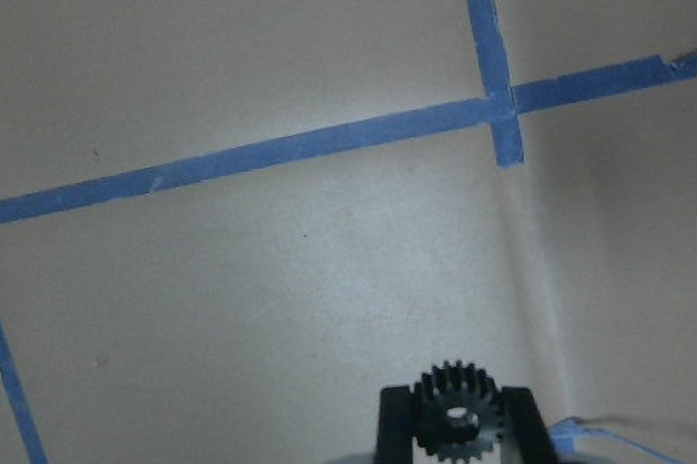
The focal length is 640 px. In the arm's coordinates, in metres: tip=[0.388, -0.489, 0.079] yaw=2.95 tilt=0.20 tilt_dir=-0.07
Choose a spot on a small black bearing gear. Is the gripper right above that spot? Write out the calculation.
Small black bearing gear: pixel (458, 409)
Where the gripper would land: (455, 427)
Offset right in the image: about 0.001 m
Offset up in the image: about 0.008 m
Image right, in the arm's axes = (cos(yaw), sin(yaw)) = (cos(2.95), sin(2.95)) = (-0.982, 0.190)
Image up, in the arm's axes = (-sin(yaw), cos(yaw)) = (-0.190, -0.982)
Move = offset right * image right + offset up * image up = 0.001 * (-0.982, 0.190) + 0.008 * (-0.190, -0.982) = (-0.003, -0.008) m
New position = tip + move = (0.388, -0.489) + (-0.003, -0.008) = (0.385, -0.497) m
Length of the move = sqrt((-0.003)^2 + (-0.008)^2) = 0.009 m
Lined up (within 0.02 m)? 0.009 < 0.02, so yes
